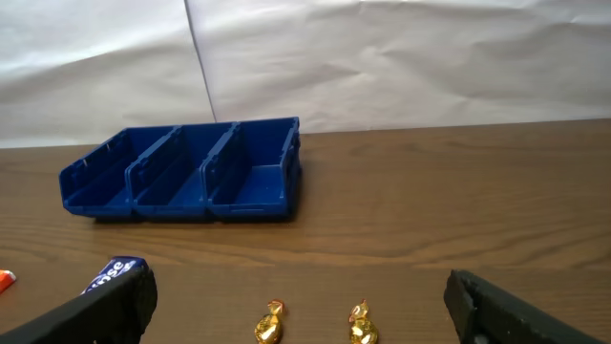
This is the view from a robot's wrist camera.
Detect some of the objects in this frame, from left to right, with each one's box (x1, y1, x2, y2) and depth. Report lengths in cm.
- blue plastic bin: [59, 126, 173, 217], 43.4 cm
- blue plastic bin: [128, 123, 237, 219], 44.4 cm
- blue plastic bin: [203, 118, 301, 218], 49.4 cm

